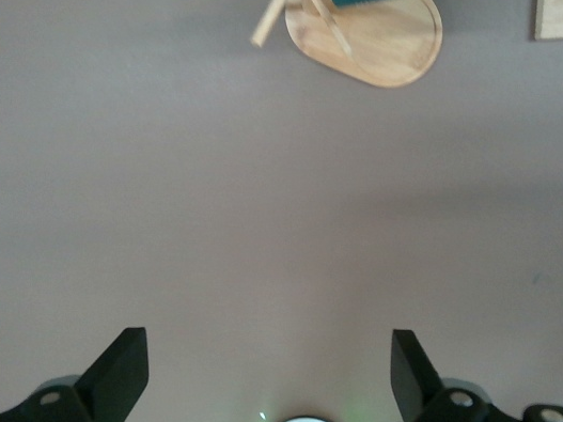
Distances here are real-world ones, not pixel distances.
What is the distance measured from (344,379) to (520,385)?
299 mm

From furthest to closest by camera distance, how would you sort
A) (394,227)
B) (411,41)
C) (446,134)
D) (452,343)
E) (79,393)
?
(452,343)
(394,227)
(446,134)
(411,41)
(79,393)

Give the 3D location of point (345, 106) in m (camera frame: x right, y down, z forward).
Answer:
(0.093, -0.152, 0.595)

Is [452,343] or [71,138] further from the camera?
[452,343]

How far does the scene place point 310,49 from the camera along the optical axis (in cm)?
56.8

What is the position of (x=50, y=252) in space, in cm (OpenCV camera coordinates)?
(-38.3, 6.9, 69.8)

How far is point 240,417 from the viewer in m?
0.760

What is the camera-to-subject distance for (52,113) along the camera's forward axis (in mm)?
634

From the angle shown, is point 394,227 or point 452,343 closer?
point 394,227

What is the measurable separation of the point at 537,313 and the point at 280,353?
0.427m

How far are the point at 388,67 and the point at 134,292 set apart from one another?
1.766 ft

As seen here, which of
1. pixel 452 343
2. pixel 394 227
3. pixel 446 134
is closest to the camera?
pixel 446 134

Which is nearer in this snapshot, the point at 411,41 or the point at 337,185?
the point at 411,41

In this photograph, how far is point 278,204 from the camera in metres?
0.644

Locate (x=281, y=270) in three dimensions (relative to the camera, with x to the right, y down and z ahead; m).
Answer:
(0.000, 0.096, 0.673)

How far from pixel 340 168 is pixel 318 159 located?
3.5 cm

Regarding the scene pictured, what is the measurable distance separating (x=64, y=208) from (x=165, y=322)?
0.248 m

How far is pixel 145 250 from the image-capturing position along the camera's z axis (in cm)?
68.3

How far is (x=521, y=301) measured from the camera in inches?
25.74

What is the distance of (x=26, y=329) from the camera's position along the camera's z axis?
2.440ft

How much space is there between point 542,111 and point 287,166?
0.375 m

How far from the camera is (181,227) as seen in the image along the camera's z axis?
0.667 metres

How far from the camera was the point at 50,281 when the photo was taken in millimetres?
713
